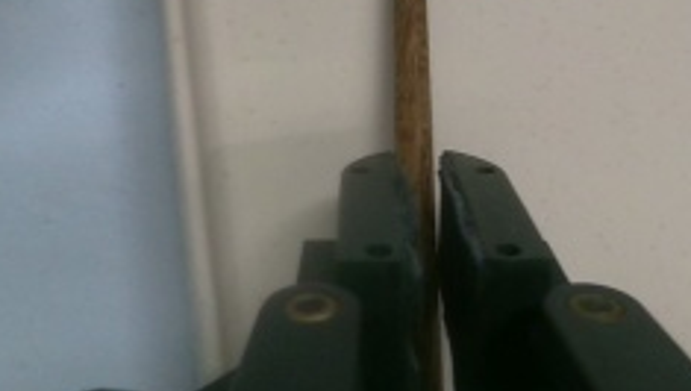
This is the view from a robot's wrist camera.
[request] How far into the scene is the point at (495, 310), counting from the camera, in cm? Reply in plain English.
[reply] Measured from the camera, the point at (495, 310) is 7.6 centimeters away.
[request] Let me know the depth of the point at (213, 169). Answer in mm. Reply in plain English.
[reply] The distance between the lens and the point at (213, 169) is 109 millimeters.
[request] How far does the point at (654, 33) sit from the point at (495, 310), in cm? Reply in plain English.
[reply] In the real scene, the point at (495, 310) and the point at (654, 33) are separated by 11.1 centimeters, point to point.
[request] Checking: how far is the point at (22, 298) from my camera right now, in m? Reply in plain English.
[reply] Measured from the camera, the point at (22, 298) is 0.096 meters away.
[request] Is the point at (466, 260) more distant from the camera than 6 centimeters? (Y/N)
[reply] Y
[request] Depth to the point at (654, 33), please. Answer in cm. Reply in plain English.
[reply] In this image, the depth of the point at (654, 33) is roughly 15.4 centimeters.
